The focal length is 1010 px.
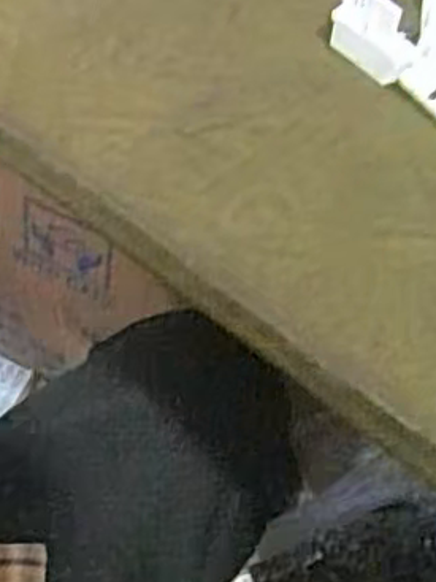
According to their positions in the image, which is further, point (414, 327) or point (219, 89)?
point (219, 89)

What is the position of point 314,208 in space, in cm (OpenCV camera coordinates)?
(2.7, -2.3, 27.9)

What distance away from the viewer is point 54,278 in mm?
889

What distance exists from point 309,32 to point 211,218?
0.082 meters

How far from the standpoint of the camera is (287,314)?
0.842ft

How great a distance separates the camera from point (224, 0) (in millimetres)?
321

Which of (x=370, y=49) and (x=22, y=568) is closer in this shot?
(x=370, y=49)

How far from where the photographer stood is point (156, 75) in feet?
0.983

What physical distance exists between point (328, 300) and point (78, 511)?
0.204 meters

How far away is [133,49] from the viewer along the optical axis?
30.4cm

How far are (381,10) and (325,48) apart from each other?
2.0 cm

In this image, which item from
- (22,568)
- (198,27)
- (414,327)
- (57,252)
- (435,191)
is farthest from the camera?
(57,252)

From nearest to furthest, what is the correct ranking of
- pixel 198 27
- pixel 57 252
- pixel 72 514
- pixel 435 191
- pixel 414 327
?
pixel 414 327 < pixel 435 191 < pixel 198 27 < pixel 72 514 < pixel 57 252

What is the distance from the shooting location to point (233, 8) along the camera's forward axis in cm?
32.1

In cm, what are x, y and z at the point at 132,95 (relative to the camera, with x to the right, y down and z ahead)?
(-2.4, -5.6, 29.4)

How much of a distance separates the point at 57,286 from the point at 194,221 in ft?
2.102

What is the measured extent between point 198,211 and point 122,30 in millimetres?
71

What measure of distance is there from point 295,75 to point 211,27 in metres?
0.031

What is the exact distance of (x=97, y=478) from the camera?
431mm

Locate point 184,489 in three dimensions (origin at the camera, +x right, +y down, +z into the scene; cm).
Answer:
(-1.4, 8.5, 43.1)

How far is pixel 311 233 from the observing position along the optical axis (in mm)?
273

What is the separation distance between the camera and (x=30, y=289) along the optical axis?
914 millimetres

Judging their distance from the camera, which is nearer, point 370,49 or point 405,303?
point 405,303
